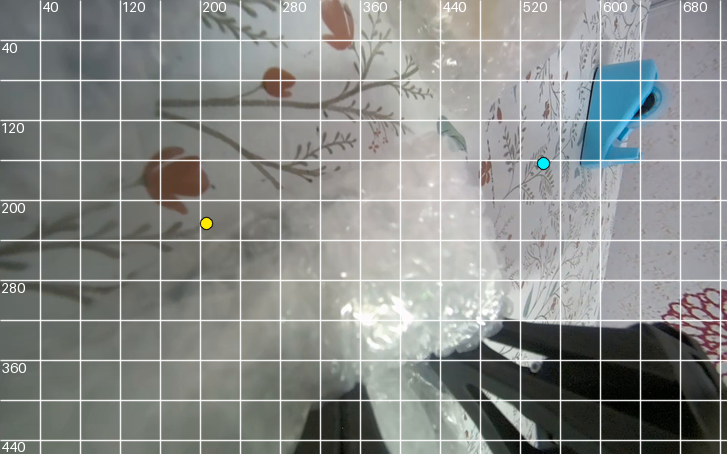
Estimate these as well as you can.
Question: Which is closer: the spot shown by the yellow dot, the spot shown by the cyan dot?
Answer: spot shown by the yellow dot

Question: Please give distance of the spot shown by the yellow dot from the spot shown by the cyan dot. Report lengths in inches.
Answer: 11.4

